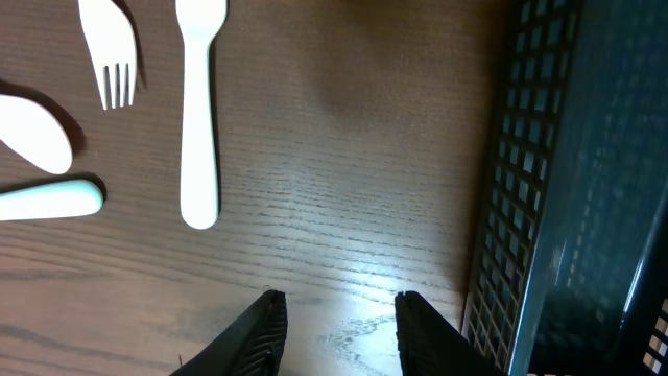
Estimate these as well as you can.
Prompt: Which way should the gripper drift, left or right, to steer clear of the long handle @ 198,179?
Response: right

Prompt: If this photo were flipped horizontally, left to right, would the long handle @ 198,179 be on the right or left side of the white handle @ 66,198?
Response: left

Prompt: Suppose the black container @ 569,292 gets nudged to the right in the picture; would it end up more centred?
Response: no

